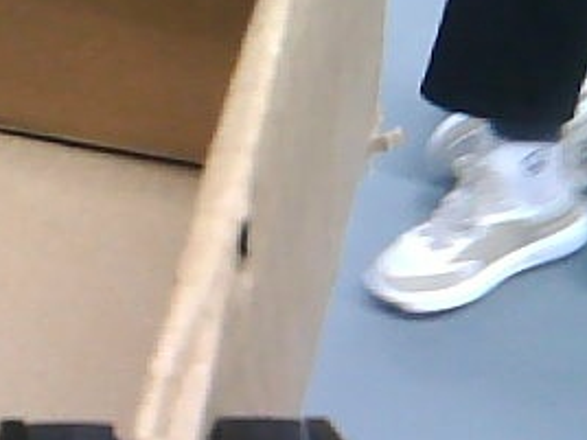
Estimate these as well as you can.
1. How far off is the spot at [196, 222] from whoever took this picture?
In this image, the depth of the spot at [196, 222] is roughly 114 mm.
2. Depth to the spot at [474, 257], please.
Along the camera's viewing axis, the spot at [474, 257] is 1202 mm out.
3. the depth at the spot at [507, 270]?
The spot at [507, 270] appears at a camera distance of 1181 mm.
4. How far is the spot at [384, 316] from where the picture was taken?
The spot at [384, 316] appears at a camera distance of 1184 mm.
5. How much is the distance from the spot at [364, 427] to the spot at [112, 318]?
The direct distance between the spot at [364, 427] and the spot at [112, 318] works out to 782 mm.
